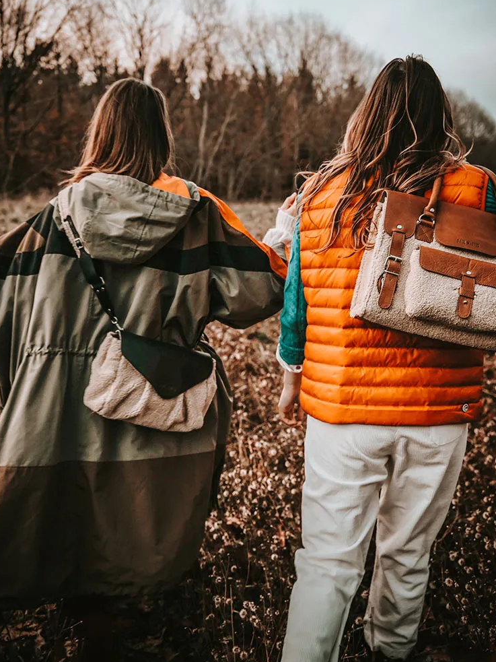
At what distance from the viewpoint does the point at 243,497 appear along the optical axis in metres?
3.41

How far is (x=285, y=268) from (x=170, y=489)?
41.2 inches

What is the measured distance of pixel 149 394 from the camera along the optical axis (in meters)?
2.05

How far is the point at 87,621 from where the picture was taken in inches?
88.2

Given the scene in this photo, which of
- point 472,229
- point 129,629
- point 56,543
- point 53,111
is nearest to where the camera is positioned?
point 472,229

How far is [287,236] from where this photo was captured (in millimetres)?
2278

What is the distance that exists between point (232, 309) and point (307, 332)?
365mm

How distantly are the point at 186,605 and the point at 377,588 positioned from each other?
124 cm

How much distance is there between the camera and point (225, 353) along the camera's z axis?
5.63 metres

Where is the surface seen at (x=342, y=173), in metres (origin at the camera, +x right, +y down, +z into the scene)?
(0.34, -0.56, 1.91)

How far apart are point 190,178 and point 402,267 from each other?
2264 cm

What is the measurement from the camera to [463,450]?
6.38 feet

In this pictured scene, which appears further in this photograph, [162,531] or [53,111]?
[53,111]

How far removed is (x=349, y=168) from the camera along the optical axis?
189cm

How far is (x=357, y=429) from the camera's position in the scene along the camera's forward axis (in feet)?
5.87

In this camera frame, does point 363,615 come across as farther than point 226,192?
No

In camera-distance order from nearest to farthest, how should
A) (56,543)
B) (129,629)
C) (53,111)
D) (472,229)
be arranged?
(472,229) < (56,543) < (129,629) < (53,111)

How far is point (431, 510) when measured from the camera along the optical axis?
6.29 ft

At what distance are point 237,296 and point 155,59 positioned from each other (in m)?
22.9

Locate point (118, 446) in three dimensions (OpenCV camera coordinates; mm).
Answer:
(-522, 462, 2137)

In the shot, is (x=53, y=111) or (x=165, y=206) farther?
(x=53, y=111)

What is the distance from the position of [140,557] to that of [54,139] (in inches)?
935

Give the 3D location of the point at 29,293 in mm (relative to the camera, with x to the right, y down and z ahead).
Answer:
(-871, -150, 2113)
